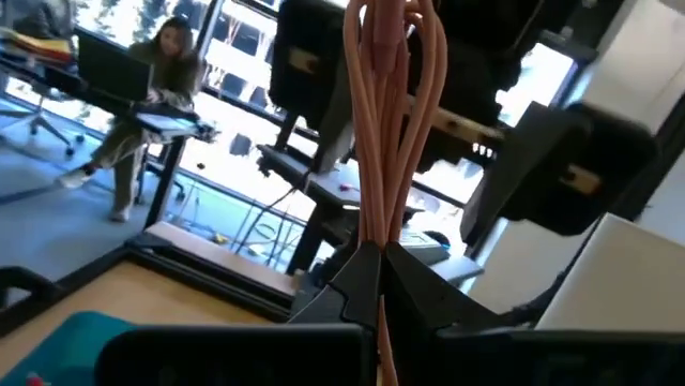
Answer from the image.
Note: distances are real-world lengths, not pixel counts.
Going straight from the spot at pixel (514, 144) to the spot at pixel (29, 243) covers 2.3 m.
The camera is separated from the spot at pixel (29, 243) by 1.7 m.
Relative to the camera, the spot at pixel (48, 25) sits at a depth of 2.0 m.
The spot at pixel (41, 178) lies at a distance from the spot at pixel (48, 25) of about 1.0 m.
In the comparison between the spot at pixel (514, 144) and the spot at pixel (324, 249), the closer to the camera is the spot at pixel (514, 144).
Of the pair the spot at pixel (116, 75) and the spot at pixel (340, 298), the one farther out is the spot at pixel (116, 75).
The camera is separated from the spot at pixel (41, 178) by 2.3 m.
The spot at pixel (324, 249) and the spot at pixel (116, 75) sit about 1.6 m from each other.
